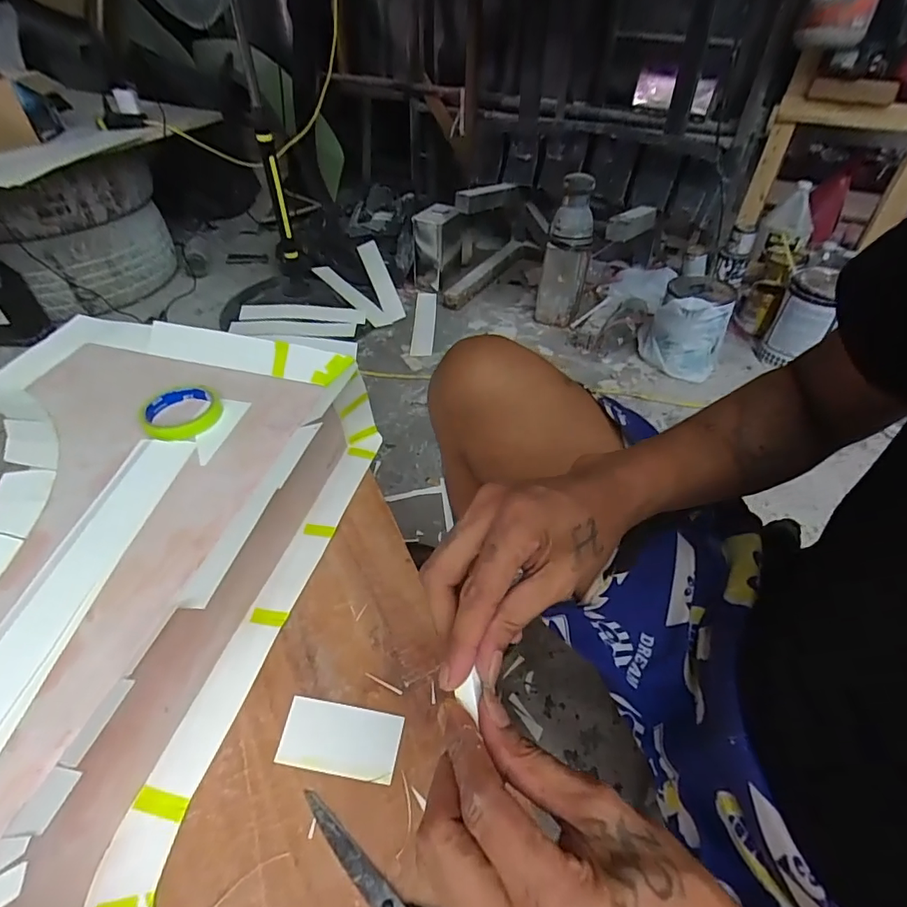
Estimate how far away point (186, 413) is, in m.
0.598
